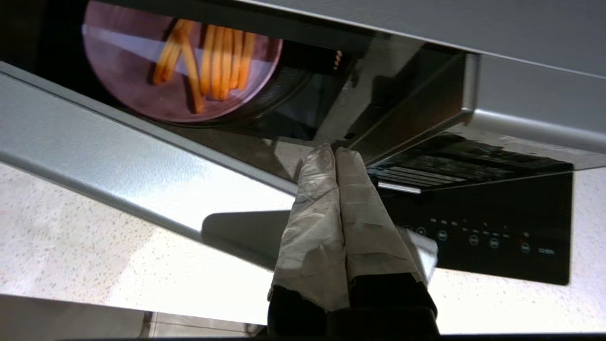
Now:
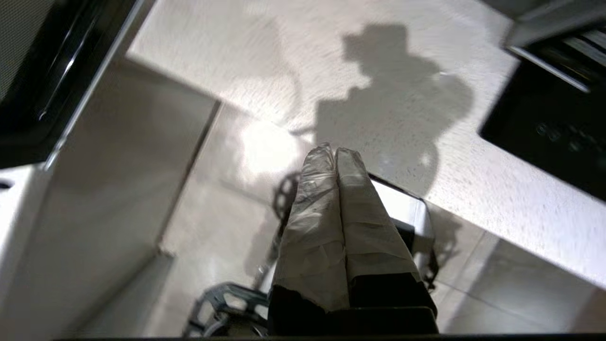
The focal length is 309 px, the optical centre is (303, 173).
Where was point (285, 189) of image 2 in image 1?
hidden
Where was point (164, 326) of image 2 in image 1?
out of view
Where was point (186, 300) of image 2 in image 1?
out of view
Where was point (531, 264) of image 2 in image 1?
hidden
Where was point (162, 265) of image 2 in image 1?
out of view
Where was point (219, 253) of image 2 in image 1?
out of view
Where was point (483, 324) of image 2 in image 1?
out of view
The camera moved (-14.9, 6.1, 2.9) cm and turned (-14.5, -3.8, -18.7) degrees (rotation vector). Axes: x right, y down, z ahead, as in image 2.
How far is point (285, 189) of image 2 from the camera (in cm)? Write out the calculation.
Same point in image 1: hidden, so can't triangulate
Estimated depth ≈ 125.2 cm
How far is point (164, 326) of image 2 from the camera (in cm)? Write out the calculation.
Same point in image 1: out of view, so can't triangulate
Estimated depth ≈ 139.5 cm
